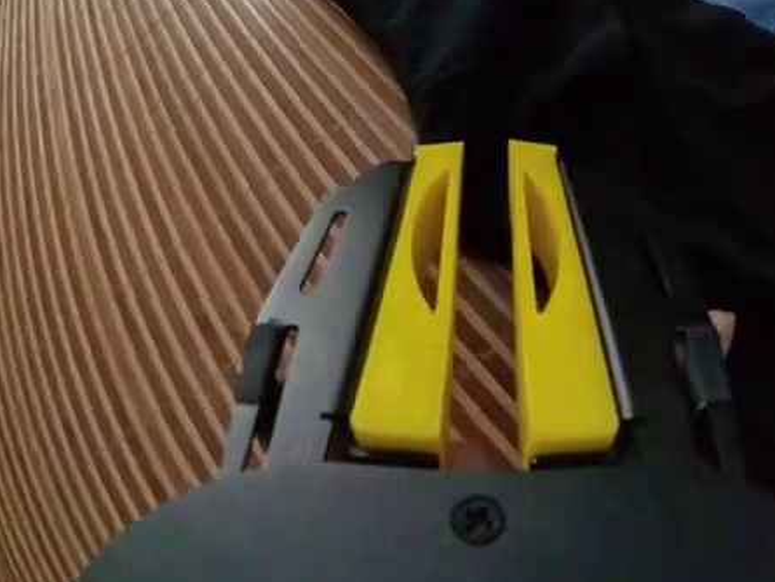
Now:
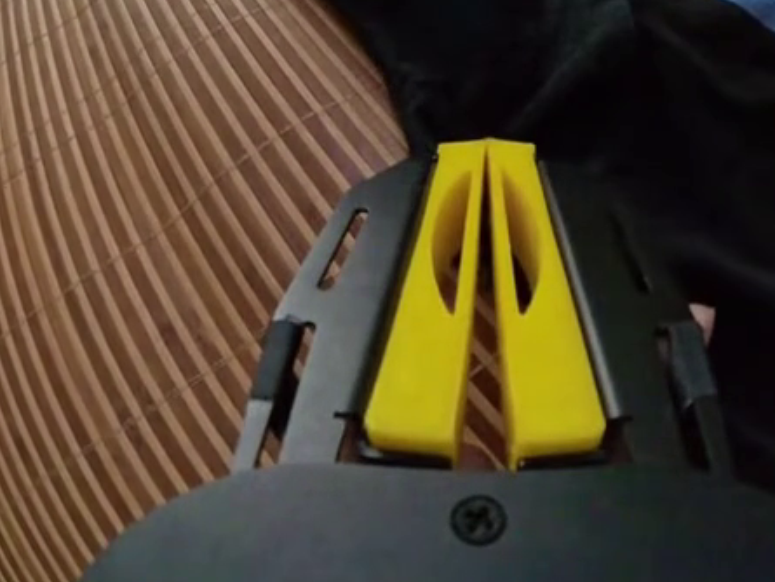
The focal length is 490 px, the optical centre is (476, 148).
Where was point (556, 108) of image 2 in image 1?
[556, 120]
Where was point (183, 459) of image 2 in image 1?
[215, 443]
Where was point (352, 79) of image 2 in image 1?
[373, 99]
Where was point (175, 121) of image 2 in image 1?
[217, 141]
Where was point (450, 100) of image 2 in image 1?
[459, 112]
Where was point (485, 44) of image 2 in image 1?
[491, 61]
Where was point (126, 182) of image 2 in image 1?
[173, 196]
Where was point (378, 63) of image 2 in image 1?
[396, 84]
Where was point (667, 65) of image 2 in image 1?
[663, 70]
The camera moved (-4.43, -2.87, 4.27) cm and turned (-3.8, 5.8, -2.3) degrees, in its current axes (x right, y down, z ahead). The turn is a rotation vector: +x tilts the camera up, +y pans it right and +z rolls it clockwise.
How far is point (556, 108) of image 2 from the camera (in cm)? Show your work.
In image 1: (556, 120)
Lens distortion: small
Corrected for the turn = (556, 120) rotated by (3.8, -5.8, 2.3) degrees = (508, 90)
Parallax in x = 508 - 556 = -48 px
Pixels from centre = 508 - 476 = 32 px
Depth = (focal length × move right - pixels from centre × move ahead) / parallax = (490 × (-4.43) - 32 × 4.27) / (-48) = (-2170.7 - 136.64) / (-48) = -2307.34 / (-48) = 48.1 cm
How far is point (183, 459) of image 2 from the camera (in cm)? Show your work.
In image 1: (215, 443)
Lens distortion: too large to triangulate
Depth ≈ 34.1 cm
